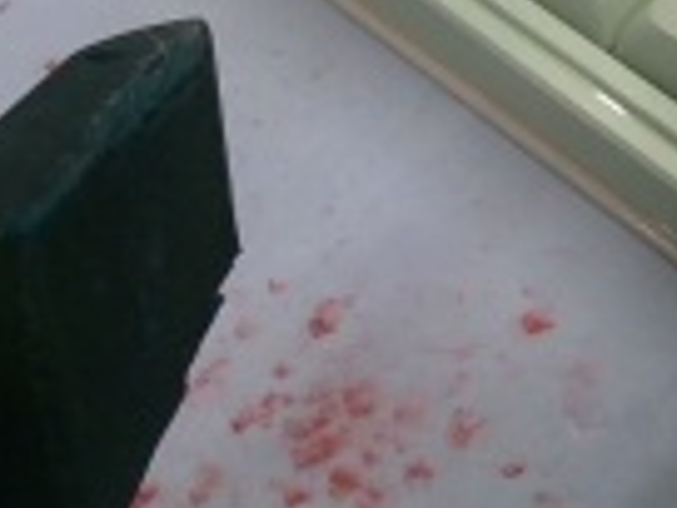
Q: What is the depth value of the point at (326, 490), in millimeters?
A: 153 millimeters
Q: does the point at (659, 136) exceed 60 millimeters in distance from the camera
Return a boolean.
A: true
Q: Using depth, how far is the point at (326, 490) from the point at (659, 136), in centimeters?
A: 6.6 centimeters
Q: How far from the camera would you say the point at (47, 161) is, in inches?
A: 3.3 inches
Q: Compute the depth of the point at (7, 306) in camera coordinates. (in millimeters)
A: 78 millimeters
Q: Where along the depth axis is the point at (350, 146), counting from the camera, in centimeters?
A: 17.9 centimeters
